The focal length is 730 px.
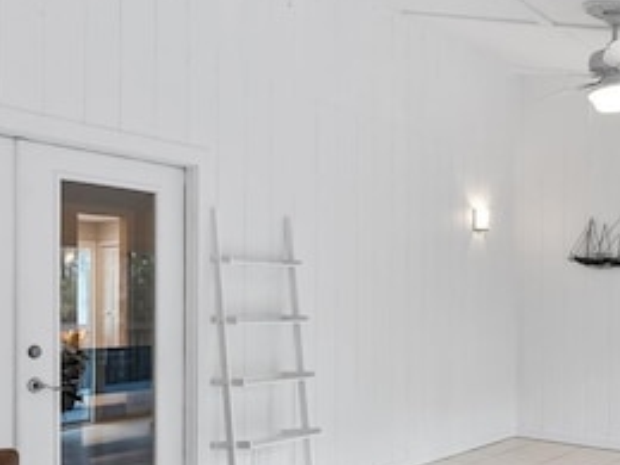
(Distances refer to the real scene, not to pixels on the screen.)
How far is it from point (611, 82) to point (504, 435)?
11.6ft

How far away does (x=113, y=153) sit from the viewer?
372 centimetres

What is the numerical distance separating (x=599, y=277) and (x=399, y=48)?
2555 mm

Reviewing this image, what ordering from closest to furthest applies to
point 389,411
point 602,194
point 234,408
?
point 234,408, point 389,411, point 602,194

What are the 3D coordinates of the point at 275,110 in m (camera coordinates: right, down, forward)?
(-0.20, -0.71, 4.48)

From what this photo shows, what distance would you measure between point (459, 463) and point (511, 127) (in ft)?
9.72

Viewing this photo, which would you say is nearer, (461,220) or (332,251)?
(332,251)

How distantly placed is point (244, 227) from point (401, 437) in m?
2.05

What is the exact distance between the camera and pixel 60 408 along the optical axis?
3.48 m

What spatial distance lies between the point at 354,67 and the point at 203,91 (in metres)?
1.31

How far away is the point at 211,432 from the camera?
397cm

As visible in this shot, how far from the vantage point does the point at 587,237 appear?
6146 millimetres

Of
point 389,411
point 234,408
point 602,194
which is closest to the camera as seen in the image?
point 234,408

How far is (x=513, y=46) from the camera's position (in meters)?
5.57

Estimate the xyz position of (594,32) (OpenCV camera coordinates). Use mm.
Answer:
(1701, -1179, 4444)

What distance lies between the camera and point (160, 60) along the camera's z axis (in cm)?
391

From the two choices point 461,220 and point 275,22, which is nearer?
point 275,22

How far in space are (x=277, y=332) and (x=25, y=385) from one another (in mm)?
1558

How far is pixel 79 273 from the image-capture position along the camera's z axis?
12.0 feet

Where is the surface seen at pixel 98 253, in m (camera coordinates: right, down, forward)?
(-1.05, 0.12, 3.72)

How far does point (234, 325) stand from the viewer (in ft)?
13.7

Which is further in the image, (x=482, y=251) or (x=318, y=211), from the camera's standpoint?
(x=482, y=251)

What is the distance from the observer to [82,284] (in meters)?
3.64
